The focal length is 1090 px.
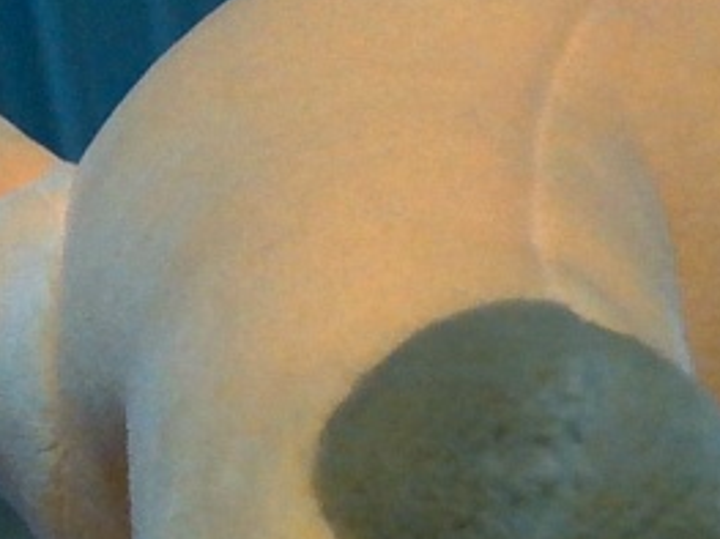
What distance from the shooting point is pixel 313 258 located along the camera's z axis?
0.239 ft

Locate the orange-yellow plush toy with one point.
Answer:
(521,305)

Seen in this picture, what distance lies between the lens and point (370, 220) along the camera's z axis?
0.246 ft

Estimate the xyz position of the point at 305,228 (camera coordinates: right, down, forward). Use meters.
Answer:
(-0.004, -0.003, 0.076)

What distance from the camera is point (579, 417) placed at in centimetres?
6.0

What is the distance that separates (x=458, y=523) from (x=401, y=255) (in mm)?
20

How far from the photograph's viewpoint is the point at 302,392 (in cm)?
6.7

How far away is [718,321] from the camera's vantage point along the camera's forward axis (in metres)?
0.104

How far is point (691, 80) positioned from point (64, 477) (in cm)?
7.4

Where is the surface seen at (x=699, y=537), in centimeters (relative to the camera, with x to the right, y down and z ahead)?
(1.9, 1.5, 6.0)

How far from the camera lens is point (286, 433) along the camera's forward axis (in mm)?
66

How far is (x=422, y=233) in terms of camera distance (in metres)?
0.074

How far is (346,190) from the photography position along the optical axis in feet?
0.257

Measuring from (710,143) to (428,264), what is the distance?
0.153ft
